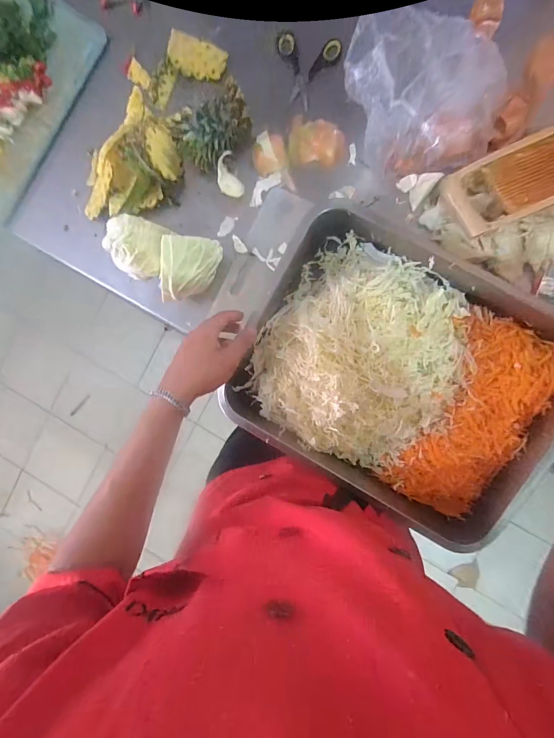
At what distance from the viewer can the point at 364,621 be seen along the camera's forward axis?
230mm

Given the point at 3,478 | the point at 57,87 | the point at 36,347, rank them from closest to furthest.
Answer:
the point at 57,87 < the point at 36,347 < the point at 3,478

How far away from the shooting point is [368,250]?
52.7cm

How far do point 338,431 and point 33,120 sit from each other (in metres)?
0.692

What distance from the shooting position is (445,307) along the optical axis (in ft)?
1.663

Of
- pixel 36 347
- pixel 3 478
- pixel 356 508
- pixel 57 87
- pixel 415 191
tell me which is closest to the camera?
pixel 356 508

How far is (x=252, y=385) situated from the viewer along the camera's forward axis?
55.4cm

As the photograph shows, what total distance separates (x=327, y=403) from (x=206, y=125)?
42.5 centimetres

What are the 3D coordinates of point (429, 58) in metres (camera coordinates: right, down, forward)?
(0.184, -0.374, 0.432)

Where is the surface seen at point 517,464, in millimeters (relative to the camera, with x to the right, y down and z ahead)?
(337, 135, 504)

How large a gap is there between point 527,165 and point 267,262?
0.372m

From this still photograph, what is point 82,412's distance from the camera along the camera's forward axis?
1.926 meters

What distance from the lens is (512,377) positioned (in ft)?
1.634

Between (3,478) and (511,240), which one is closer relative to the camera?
(511,240)

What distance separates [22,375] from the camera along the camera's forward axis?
5.837 ft

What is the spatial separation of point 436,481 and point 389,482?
6.6 cm

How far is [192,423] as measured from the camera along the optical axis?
4.724ft

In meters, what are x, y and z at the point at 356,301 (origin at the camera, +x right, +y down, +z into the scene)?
(0.112, -0.095, 0.504)

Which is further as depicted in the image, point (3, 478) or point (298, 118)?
point (3, 478)

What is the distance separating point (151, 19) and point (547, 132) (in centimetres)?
60.8

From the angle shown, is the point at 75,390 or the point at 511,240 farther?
the point at 75,390

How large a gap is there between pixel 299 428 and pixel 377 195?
37.3 cm

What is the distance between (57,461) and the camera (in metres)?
2.188
